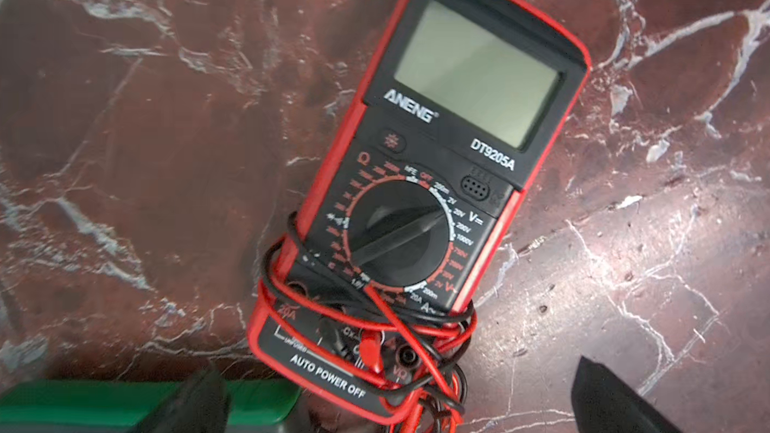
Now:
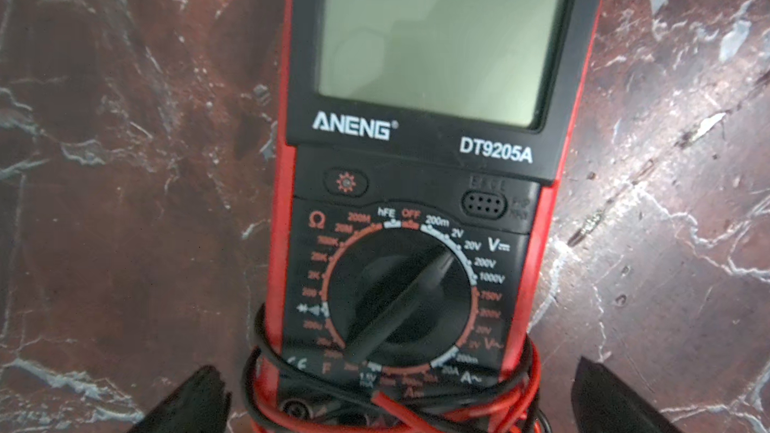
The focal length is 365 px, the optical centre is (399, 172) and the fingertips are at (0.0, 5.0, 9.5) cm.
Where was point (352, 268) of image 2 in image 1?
[375, 200]
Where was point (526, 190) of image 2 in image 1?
[504, 188]
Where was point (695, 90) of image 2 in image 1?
[626, 174]
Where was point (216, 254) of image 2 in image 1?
[261, 170]
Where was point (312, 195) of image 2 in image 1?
[366, 141]
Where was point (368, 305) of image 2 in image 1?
[377, 229]
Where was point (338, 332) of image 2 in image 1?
[349, 242]
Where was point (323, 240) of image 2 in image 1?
[362, 173]
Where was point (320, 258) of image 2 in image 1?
[356, 185]
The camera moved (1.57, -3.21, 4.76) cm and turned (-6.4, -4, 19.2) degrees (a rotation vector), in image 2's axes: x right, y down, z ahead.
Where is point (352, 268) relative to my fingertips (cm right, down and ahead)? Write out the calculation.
Same point in image 1: (375, 200)
Lens distortion: small
Without the rotation = (375, 200) rotated by (6.4, 4, -19.2) degrees = (404, 162)
Shift in y = 162 - 268 = -106 px
Pixels from centre = 162 - 172 = -10 px
Depth = (focal length * move down - pixels from centre * move ahead) / shift = (365 * (-3.21) - (-10) * 4.76) / (-106) = (-1171.65 - (-47.6)) / (-106) = -1124.05 / (-106) = 10.6 cm
Right of the camera: about -1.4 cm
Down from the camera: about 2.6 cm
From the fingertips = (right, down, depth) - fingertips = (-1.4, 2.6, 10.6) - (0.0, 5.0, 9.5) = (-1.4, -2.4, 1.1) cm
If I closed now, would that point be between the fingertips? no
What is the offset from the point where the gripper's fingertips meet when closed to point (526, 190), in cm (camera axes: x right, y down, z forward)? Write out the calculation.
Same point in image 1: (504, 188)
Lens distortion: small
Without the rotation = (504, 188) rotated by (6.4, 4, -19.2) degrees = (525, 107)
Shift in y = 107 - 190 = -83 px
Pixels from centre = 107 - 172 = -65 px
Depth = (focal length * move down - pixels from centre * move ahead) / shift = (365 * (-3.21) - (-65) * 4.76) / (-83) = (-1171.65 - (-309.4)) / (-83) = -862.25 / (-83) = 10.4 cm
Right of the camera = (x - centre x) * depth / focal length = (526 - 399) * 10.4 / 365 = 3.6 cm
Down from the camera = (y - centre y) * depth / focal length = (190 - 172) * 10.4 / 365 = 0.5 cm
From the fingertips = (right, down, depth) - fingertips = (3.6, 0.5, 10.4) - (0.0, 5.0, 9.5) = (3.6, -4.5, 0.9) cm
If I closed now, would that point be between the fingertips? no
